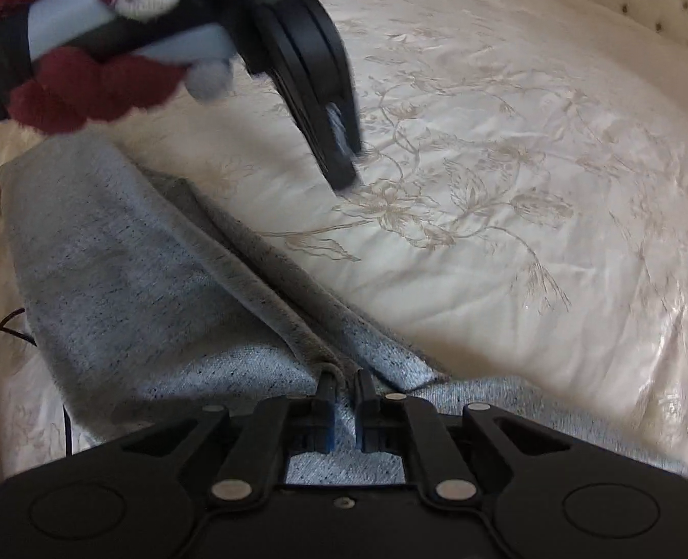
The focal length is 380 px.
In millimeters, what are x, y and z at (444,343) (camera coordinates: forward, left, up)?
(222, -61, -39)

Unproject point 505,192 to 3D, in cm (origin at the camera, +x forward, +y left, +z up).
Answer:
(31.4, -14.5, 7.9)

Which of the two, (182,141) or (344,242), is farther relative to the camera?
(182,141)

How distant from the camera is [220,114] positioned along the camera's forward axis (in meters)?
0.409

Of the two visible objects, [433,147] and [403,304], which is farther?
[433,147]

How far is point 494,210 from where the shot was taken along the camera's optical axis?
11.75 inches

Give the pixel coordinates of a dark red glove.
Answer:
(80, 80)

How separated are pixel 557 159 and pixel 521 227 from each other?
0.455 feet

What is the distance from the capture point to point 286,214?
0.957 ft

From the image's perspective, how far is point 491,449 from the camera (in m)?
0.069

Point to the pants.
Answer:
(141, 285)

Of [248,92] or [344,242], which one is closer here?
[344,242]

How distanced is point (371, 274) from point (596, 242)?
0.203 metres

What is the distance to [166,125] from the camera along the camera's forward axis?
40.4 centimetres

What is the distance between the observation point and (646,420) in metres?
0.177

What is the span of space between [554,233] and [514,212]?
0.128 feet

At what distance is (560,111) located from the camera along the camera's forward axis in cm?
42.6

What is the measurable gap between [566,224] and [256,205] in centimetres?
26.6

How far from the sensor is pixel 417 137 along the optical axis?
36.4 centimetres
